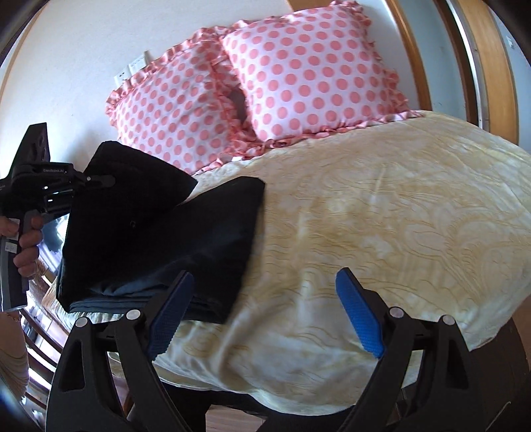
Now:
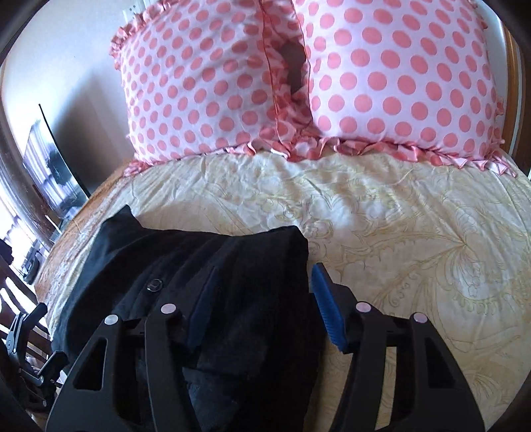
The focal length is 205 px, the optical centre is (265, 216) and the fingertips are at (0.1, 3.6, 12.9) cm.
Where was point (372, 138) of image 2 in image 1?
[295, 133]
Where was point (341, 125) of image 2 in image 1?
[273, 131]
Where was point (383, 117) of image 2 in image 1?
[297, 116]
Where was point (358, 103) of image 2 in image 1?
[279, 113]
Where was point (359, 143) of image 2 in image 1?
[288, 139]
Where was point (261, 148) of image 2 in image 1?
[226, 161]
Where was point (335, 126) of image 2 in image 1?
[269, 133]
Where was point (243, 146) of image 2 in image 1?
[213, 162]
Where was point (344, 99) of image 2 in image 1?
[271, 114]
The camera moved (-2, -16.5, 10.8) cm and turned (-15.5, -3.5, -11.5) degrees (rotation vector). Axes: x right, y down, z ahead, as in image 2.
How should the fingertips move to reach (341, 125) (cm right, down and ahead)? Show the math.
In image 1: (273, 131)
Lens distortion: large, but it has little effect on this depth
Without the rotation = (273, 131) rotated by (15.5, 3.5, 11.5) degrees = (314, 61)
Parallax in y = 61 - 125 = -64 px
Pixels from centre = 61 - 216 = -155 px
Depth = (focal length * move down - pixels from centre * move ahead) / parallax = (205 * (-16.5) - (-155) * 10.8) / (-64) = (-3382.5 - (-1674)) / (-64) = -1708.5 / (-64) = 26.7 cm
Right of the camera ~ 11.4 cm
Down from the camera ~ -13.5 cm
Offset = (right, down, depth) - fingertips = (11.4, -13.5, 26.7) - (0.1, 3.6, 12.9) = (11.3, -17.1, 13.8) cm
Between the fingers? no
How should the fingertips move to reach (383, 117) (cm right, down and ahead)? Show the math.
In image 1: (297, 116)
Lens distortion: too large to triangulate
Estimated depth ~ 23.3 cm
Right of the camera ~ 17.1 cm
Down from the camera ~ -14.3 cm
Offset = (right, down, depth) - fingertips = (17.1, -14.3, 23.3) - (0.1, 3.6, 12.9) = (17.0, -17.9, 10.4) cm
Between the fingers? no
